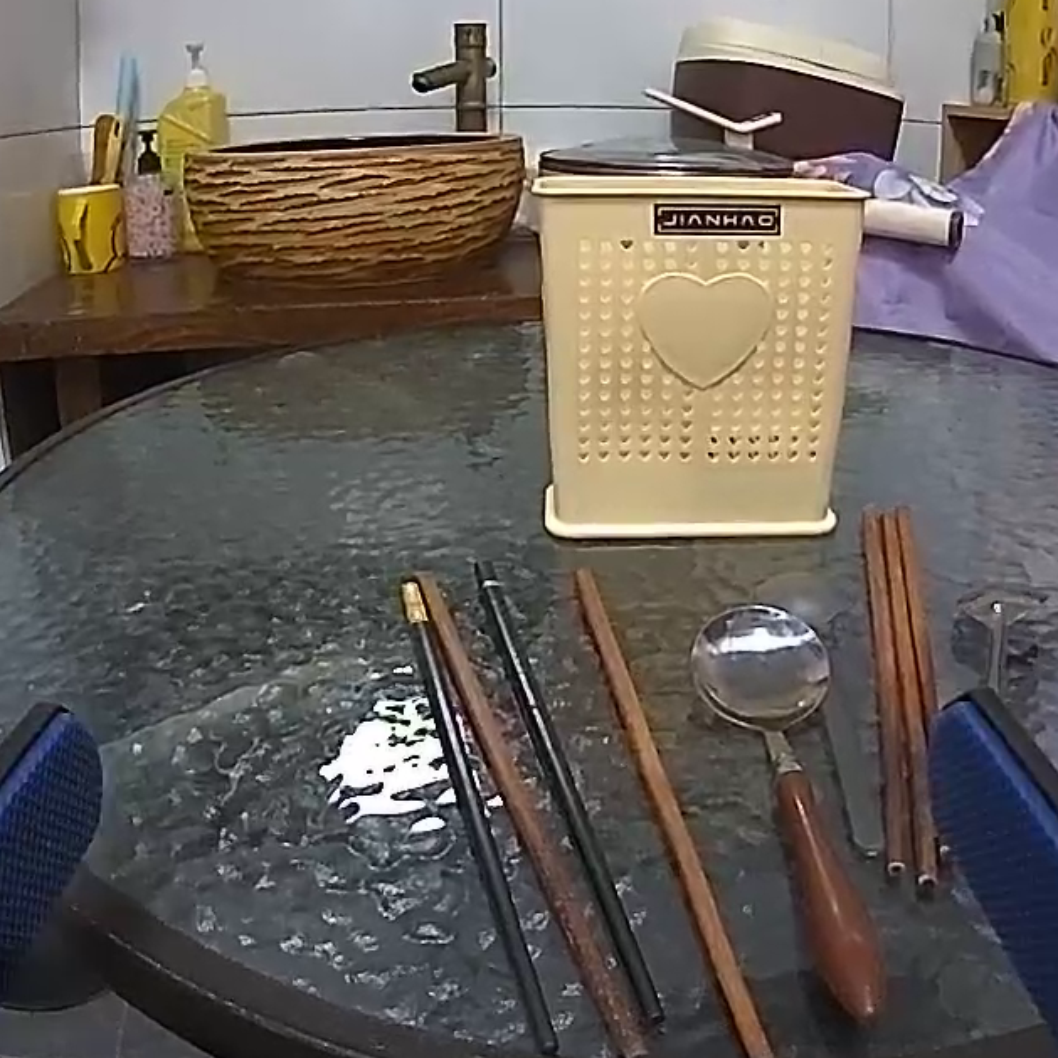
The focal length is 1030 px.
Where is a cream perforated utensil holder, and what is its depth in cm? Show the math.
Pixel: (703, 374)
Edge pixels: (700, 175), (700, 535)
Size in pixels = 535 - 175 = 360 px
Actual size ≈ 16.1 cm
Distance = focal length × actual size / size in pixels = 1030 × 16.1 / 360 = 46.1 cm
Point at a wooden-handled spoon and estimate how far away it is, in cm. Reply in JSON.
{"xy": [762, 673], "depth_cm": 31.7}
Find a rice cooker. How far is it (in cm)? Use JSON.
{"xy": [788, 93], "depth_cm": 119.2}
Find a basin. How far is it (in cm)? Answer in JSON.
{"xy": [354, 202], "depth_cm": 98.6}
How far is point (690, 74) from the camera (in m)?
1.26
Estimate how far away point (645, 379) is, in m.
0.44
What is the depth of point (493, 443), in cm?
59.6
